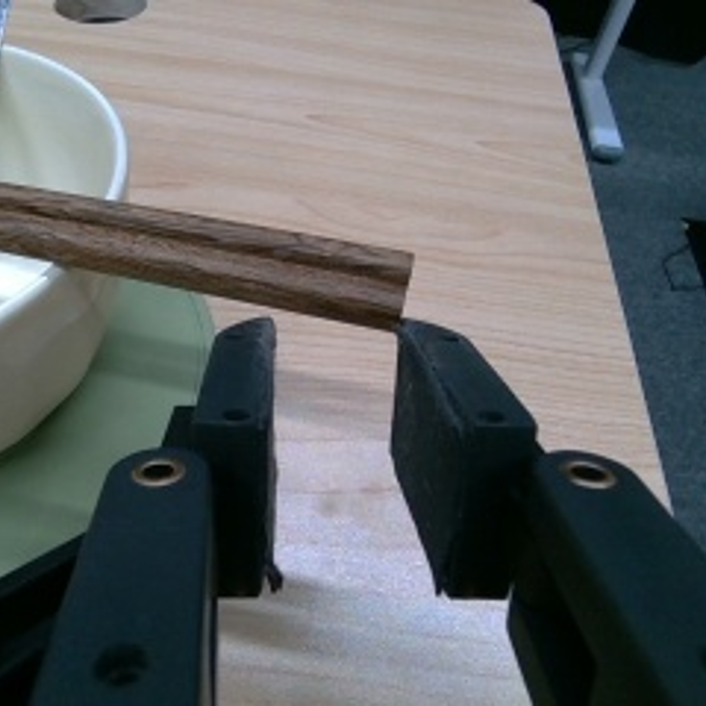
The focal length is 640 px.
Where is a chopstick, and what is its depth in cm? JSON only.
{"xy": [325, 277], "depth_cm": 8.5}
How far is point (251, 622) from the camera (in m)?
0.145
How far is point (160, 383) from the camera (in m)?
0.180
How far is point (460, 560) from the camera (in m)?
0.080
